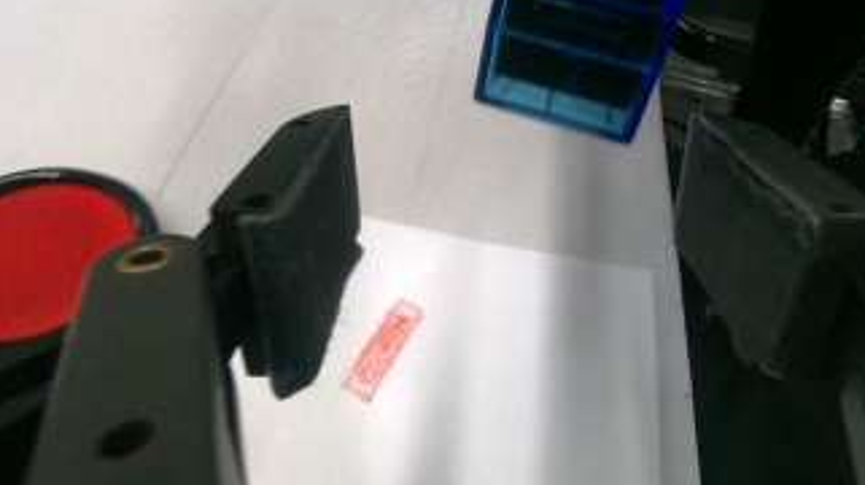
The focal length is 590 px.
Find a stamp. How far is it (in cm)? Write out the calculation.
Location: (370, 367)
Endpoints: (356, 392), (409, 304)
Span in pixels = sqrt((409 - 356)^2 + (392 - 304)^2) = 103 px
True span: about 3.4 cm
Distance = focal length * true span / span in pixels = 590 * 3.4 / 103 = 19.5 cm
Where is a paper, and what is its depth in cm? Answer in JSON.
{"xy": [502, 435], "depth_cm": 18.1}
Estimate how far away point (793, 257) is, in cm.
8.0
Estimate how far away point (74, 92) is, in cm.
23.2
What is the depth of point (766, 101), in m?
0.447
